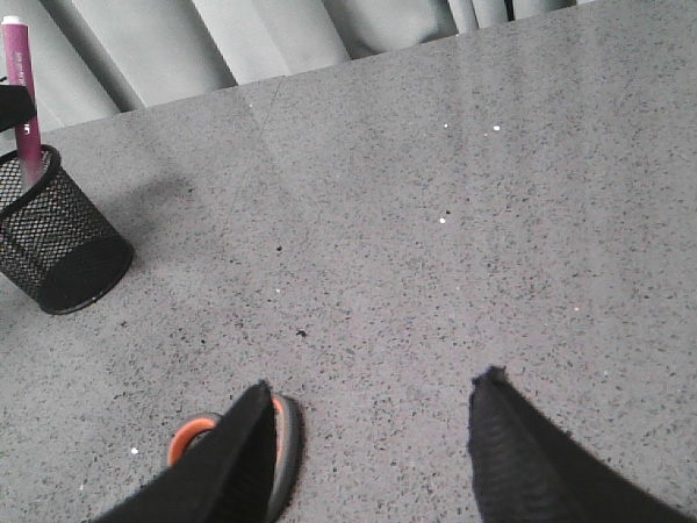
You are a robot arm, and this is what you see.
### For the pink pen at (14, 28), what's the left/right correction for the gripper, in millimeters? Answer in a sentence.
The left-right offset of the pink pen at (14, 28) with respect to the end effector is 244 millimeters left.

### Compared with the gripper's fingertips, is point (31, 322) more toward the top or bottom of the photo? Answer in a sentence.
Point (31, 322) is nearer the top of the photo than the gripper's fingertips.

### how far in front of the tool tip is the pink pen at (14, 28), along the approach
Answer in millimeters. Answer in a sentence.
Depth-wise, along the approach, the pink pen at (14, 28) lies in front of the fingers by 330 millimeters.

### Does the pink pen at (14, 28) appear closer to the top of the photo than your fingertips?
Yes.

